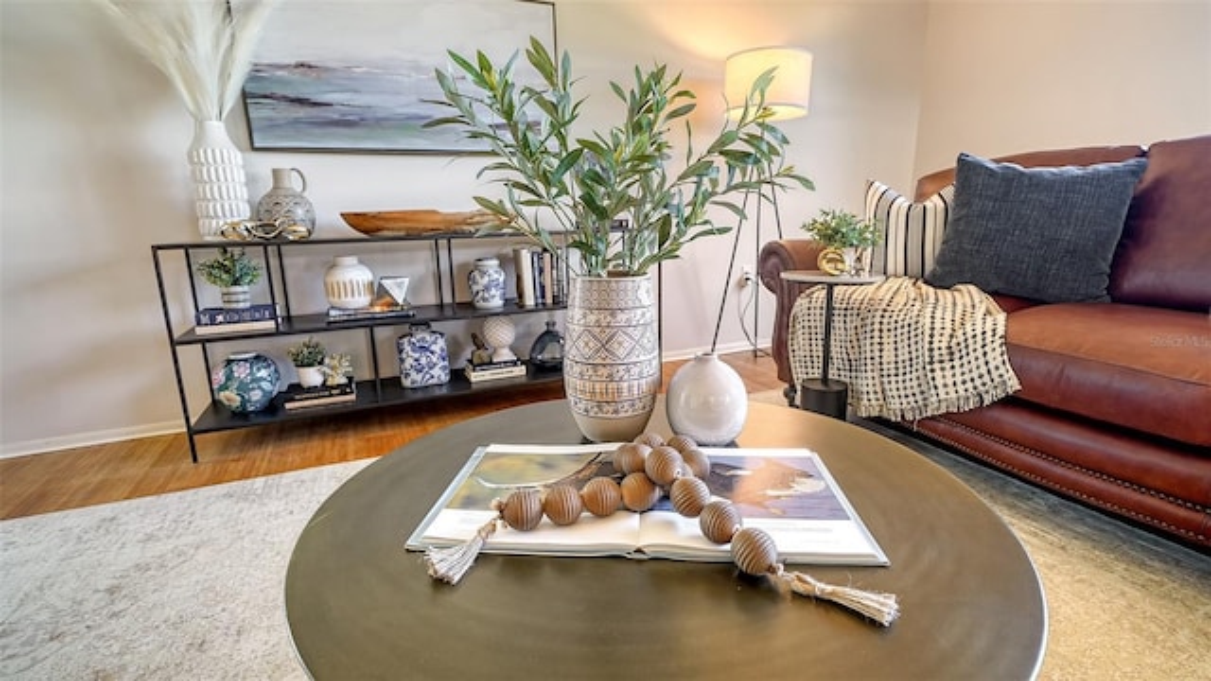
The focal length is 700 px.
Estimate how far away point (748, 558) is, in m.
0.744
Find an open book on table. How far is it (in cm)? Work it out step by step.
Location: (661, 528)
Edge pixels: (438, 502), (858, 517)
Size in the image = √((858 - 438)² + (517 - 502)²) = 420 px
Physical size ≈ 51.5 cm
Depth = focal length · physical size / size in the image = 700 · 51.5 / 420 = 85.8 cm
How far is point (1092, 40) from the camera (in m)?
2.518
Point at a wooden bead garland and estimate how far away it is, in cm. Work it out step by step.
Location: (644, 494)
Edge pixels: (496, 502), (894, 596)
Size in the image = √((894 - 496)² + (596 - 502)²) = 409 px
Physical size ≈ 48.5 cm
Depth = focal length · physical size / size in the image = 700 · 48.5 / 409 = 83.0 cm
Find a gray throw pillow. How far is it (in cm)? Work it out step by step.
Location: (1035, 227)
Edge pixels: (943, 244), (1126, 212)
Size in the image = √((1126 - 943)² + (244 - 212)²) = 186 px
Physical size ≈ 45.8 cm
Depth = focal length · physical size / size in the image = 700 · 45.8 / 186 = 172.4 cm
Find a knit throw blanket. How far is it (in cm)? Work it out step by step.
Location: (905, 347)
Edge pixels: (791, 331), (1007, 360)
Size in the image = √((1007 - 791)² + (360 - 331)²) = 218 px
Physical size ≈ 50.9 cm
Depth = focal length · physical size / size in the image = 700 · 50.9 / 218 = 163.4 cm
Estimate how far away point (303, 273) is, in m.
2.197
